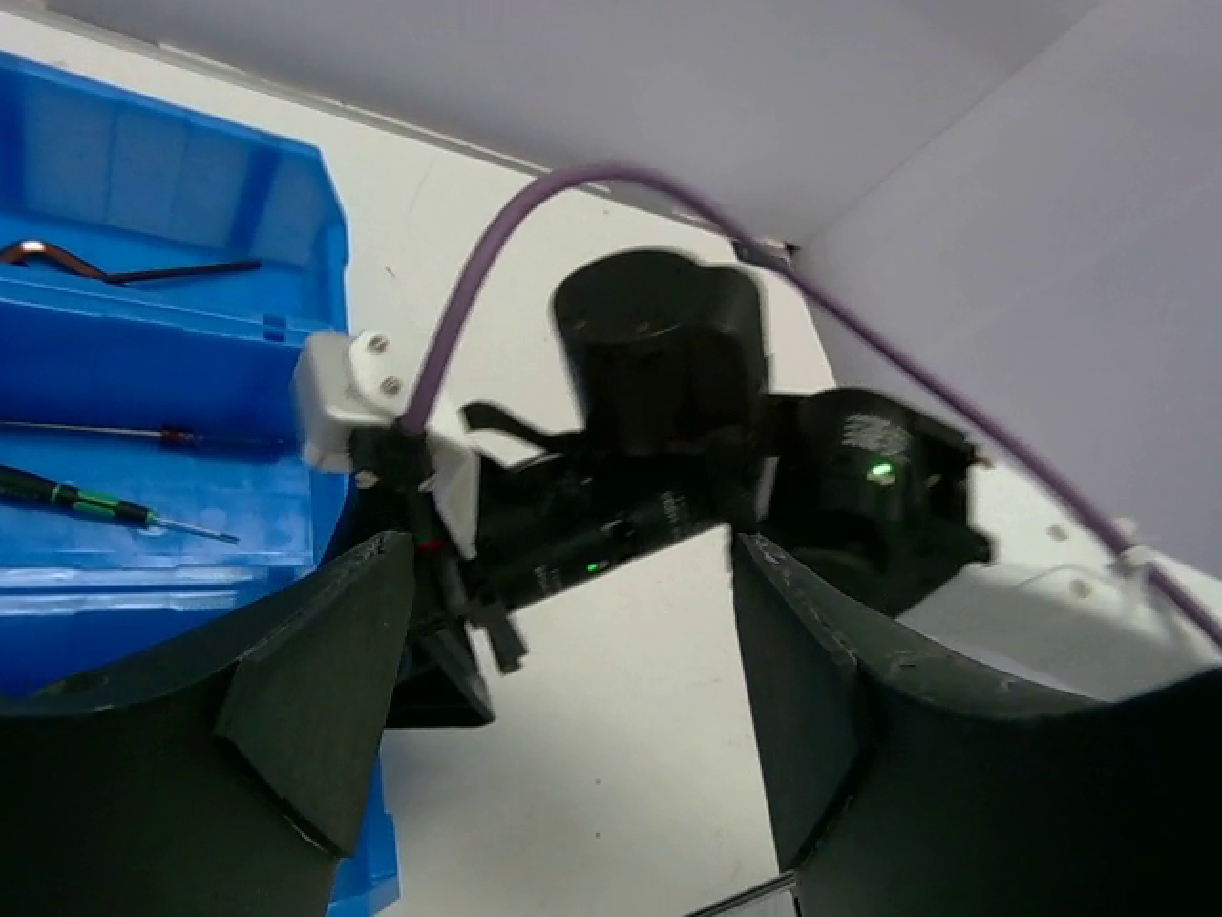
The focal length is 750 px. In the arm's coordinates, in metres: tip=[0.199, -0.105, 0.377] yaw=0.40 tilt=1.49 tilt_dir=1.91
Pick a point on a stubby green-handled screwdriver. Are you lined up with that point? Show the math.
Stubby green-handled screwdriver: at (111, 507)
Spot straight below the gripper: (203, 800)
Gap right in the picture ≈ -0.092 m
Gap up in the picture ≈ 0.145 m
Picture right, in the arm's axes = (cos(yaw), sin(yaw)) = (cos(0.40), sin(0.40)) = (0.921, 0.389)
Picture up, in the arm's axes = (-sin(yaw), cos(yaw)) = (-0.389, 0.921)
Move = gap right × picture right + gap up × picture up = -0.092 × (0.921, 0.389) + 0.145 × (-0.389, 0.921) = (-0.141, 0.098) m
New position = tip + move = (0.199, -0.105) + (-0.141, 0.098) = (0.058, -0.007) m
Distance to move = √((-0.141)² + 0.098²) = 0.172 m
Lined up (within 0.02 m)? 0.172 ≥ 0.02, so no
